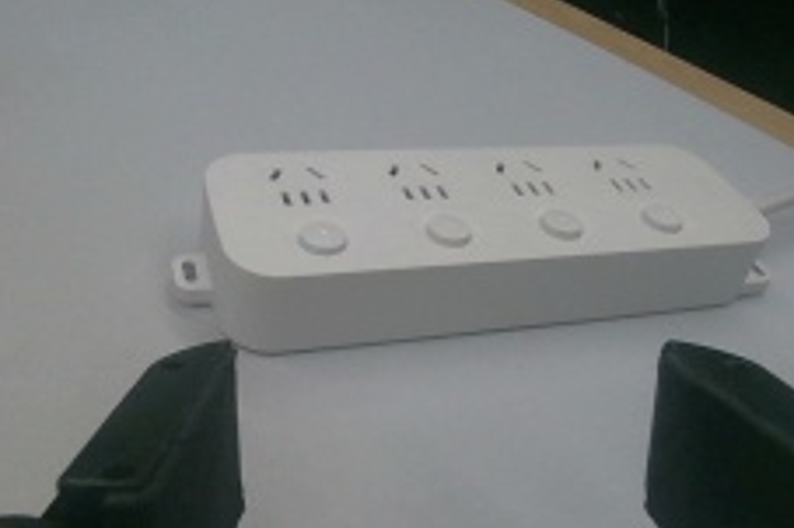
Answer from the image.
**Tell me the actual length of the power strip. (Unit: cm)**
20.8 cm

